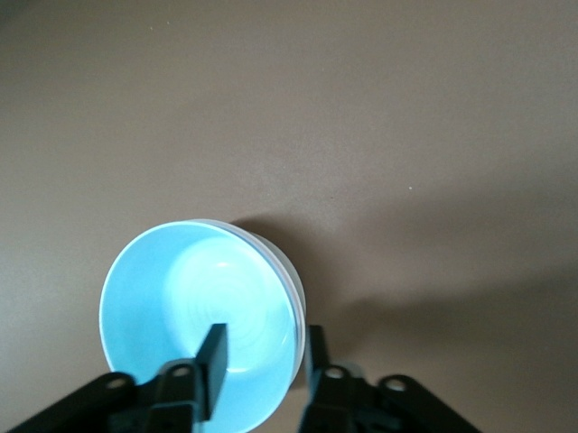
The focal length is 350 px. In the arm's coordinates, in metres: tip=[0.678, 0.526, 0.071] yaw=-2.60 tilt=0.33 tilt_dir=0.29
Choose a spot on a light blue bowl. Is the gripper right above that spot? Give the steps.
Light blue bowl: at (190, 275)
Where the gripper would land: (307, 304)
Error right in the picture ≈ -0.075 m
Error up in the picture ≈ 0.019 m
Picture right, in the arm's axes = (cos(yaw), sin(yaw)) = (cos(-2.60), sin(-2.60)) = (-0.857, -0.516)
Picture up, in the arm's axes = (-sin(yaw), cos(yaw)) = (0.516, -0.857)
Move = error right · picture right + error up · picture up = -0.075 · (-0.857, -0.516) + 0.019 · (0.516, -0.857) = (0.074, 0.022) m
New position = tip + move = (0.678, 0.526) + (0.074, 0.022) = (0.752, 0.548) m
Length of the move = √(0.074² + 0.022²) = 0.077 m
Lined up (within 0.02 m)? 0.077 ≥ 0.02, so no
